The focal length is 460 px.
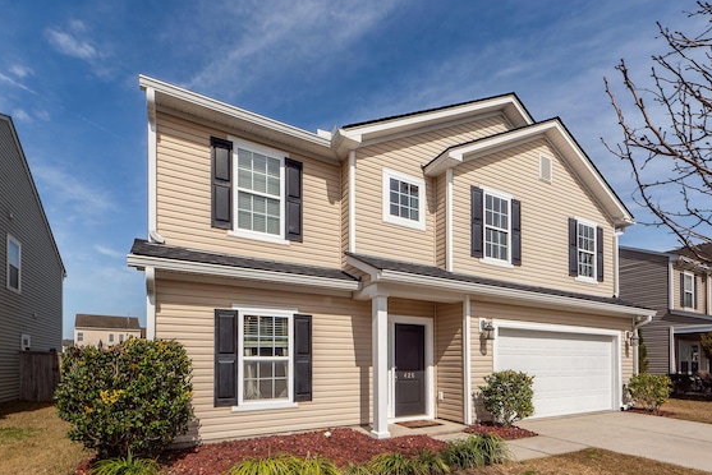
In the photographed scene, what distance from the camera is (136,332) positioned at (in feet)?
188

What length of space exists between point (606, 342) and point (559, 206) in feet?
13.2

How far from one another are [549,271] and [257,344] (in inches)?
312

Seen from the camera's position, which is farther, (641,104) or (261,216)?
(261,216)

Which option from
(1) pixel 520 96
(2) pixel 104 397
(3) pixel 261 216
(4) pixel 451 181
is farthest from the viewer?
(1) pixel 520 96

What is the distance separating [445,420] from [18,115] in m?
15.7

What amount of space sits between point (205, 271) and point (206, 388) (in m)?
1.95

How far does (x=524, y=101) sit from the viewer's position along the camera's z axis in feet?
40.9

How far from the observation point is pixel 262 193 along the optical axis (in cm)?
868

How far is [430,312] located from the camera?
34.5ft

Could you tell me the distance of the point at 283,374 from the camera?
8153 mm

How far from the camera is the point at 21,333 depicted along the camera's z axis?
48.3ft

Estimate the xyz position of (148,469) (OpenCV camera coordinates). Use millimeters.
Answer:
(-2522, 2823, 5481)

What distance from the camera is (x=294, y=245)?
29.3 feet

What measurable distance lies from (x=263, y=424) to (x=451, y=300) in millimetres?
4508

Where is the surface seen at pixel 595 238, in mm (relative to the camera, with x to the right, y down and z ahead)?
(6860, 20, 13564)

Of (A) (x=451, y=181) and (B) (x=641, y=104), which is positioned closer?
(B) (x=641, y=104)

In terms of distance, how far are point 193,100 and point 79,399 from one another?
4.96 metres

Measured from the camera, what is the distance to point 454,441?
24.8 ft

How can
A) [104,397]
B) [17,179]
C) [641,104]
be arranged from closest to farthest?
1. [641,104]
2. [104,397]
3. [17,179]

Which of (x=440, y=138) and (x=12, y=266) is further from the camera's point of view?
(x=12, y=266)

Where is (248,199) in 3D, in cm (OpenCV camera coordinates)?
(-202, -71, 856)

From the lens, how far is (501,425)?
9.41 metres
